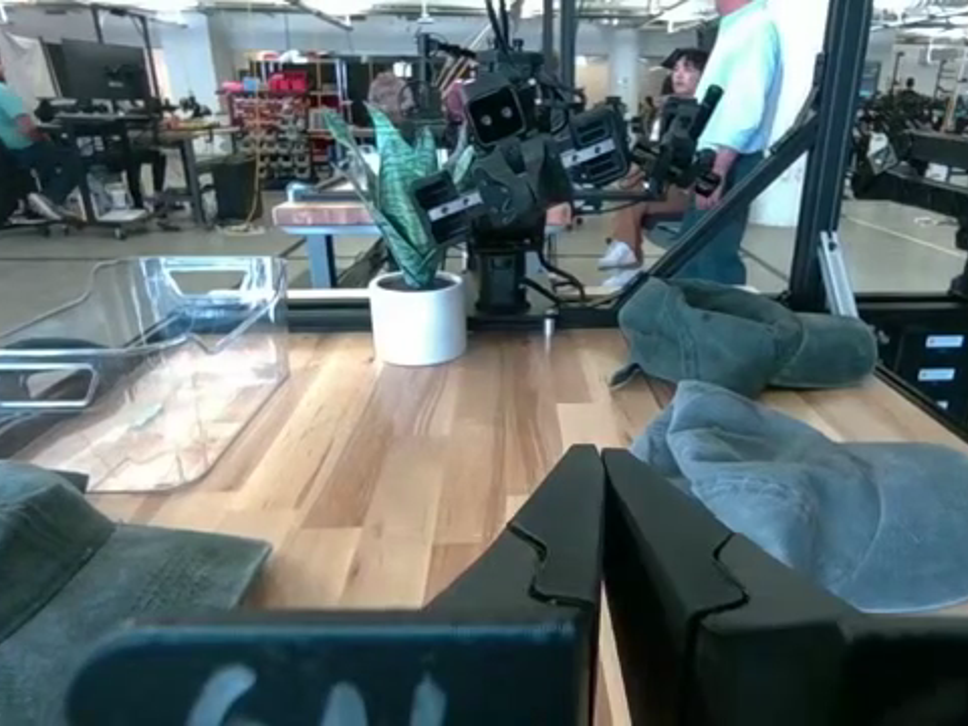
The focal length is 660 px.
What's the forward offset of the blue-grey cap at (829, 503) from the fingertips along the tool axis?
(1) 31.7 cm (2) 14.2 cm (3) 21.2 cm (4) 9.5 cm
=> (3) 21.2 cm
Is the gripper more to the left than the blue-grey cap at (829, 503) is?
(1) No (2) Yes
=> (2) Yes
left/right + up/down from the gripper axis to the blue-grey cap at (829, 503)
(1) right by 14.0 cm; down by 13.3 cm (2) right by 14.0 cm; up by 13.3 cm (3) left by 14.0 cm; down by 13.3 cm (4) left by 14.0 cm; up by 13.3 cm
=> (1) right by 14.0 cm; down by 13.3 cm
